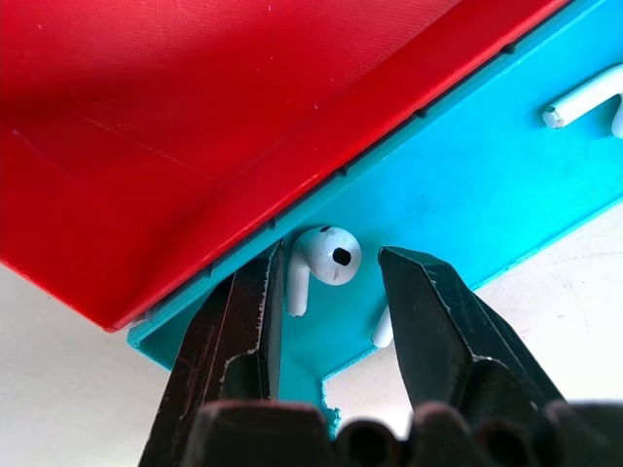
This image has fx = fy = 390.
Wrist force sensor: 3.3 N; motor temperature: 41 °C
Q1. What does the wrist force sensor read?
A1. The wrist force sensor reads 3.3 N.

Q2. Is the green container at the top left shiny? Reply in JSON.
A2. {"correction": "The container at the top left is red, not green."}

Q3. Please report the distance between the lens and the spot at pixel (231, 184). Give it in inches. Number only.
A3. 3.6

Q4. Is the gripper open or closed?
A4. Open

Q5. distance camera the earbud seen at (327, 257)
Give it in inches. Number only.
A5. 3.8

Q6. Camera-to-spot at pixel (478, 202) range? Give it in inches. Number only.
A6. 4.2

Q7. Is the spot at pixel (135, 72) less than 2 inches from the camera?
A7. No.

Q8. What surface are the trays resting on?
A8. A plain white surface

